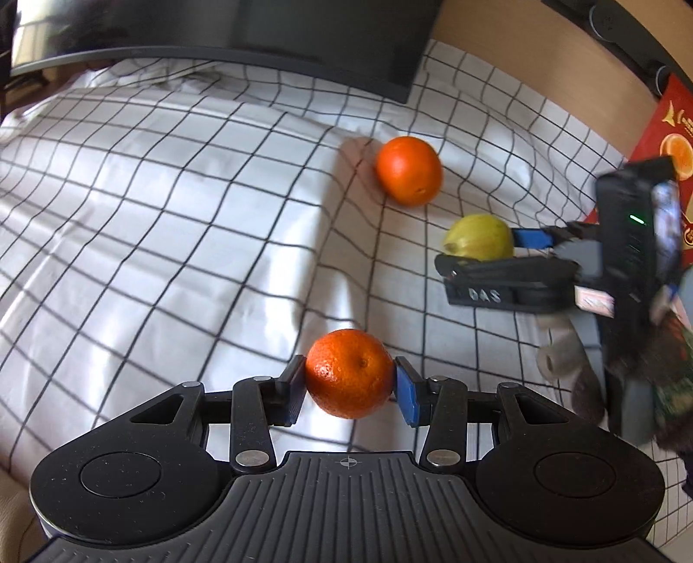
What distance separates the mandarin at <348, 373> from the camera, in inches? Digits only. 4.9
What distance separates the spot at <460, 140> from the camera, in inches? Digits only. 15.3
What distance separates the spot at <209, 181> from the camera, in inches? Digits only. 9.2
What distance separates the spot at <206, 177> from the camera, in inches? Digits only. 9.2
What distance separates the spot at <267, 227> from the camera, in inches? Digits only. 9.0
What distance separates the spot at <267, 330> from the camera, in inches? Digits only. 7.5
